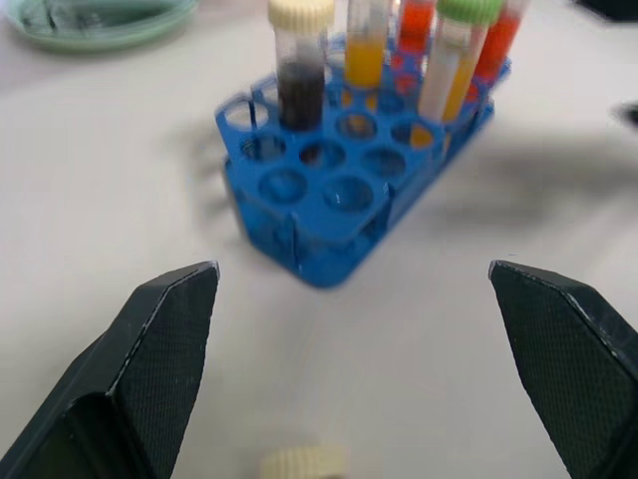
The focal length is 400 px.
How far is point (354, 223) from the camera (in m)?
0.207
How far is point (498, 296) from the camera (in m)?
0.097
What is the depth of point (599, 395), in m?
0.064
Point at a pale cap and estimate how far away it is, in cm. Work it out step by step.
Pixel: (303, 463)
Opposite edges: (261, 462), (345, 462)
Apparent span = 345 - 261 = 84 px
Actual span ~ 3.5 cm
Distance from the camera = focal length * actual span / apparent span = 400 * 3.5 / 84 = 16.7 cm
